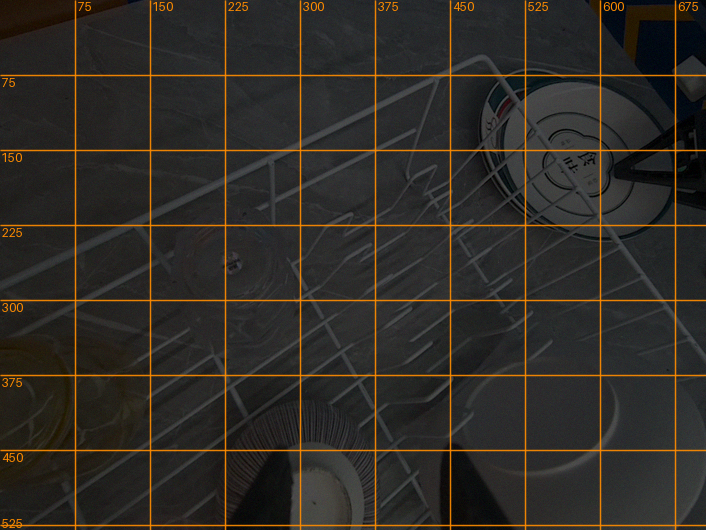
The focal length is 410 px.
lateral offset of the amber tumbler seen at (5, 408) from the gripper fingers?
left by 169 mm
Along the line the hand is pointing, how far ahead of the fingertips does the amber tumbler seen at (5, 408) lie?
about 80 mm
